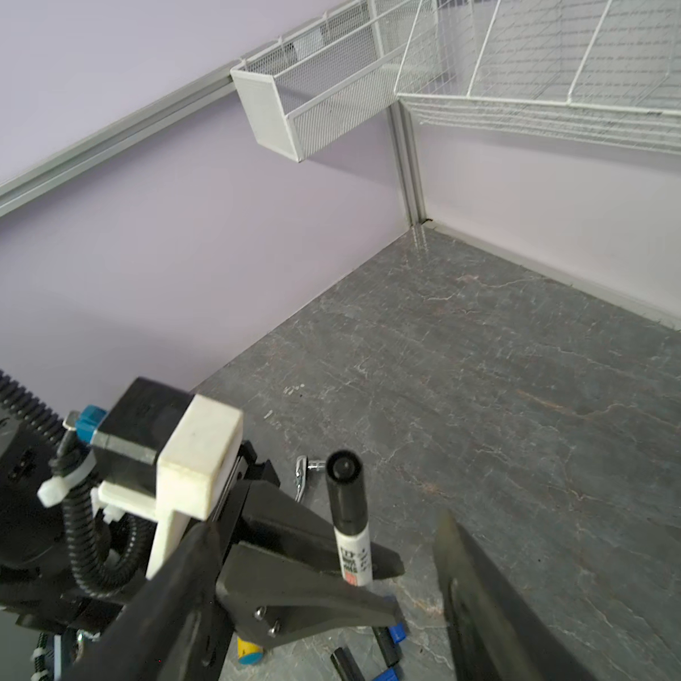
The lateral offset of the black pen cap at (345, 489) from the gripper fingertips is 0.008 meters right.
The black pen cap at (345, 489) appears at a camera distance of 0.124 meters.
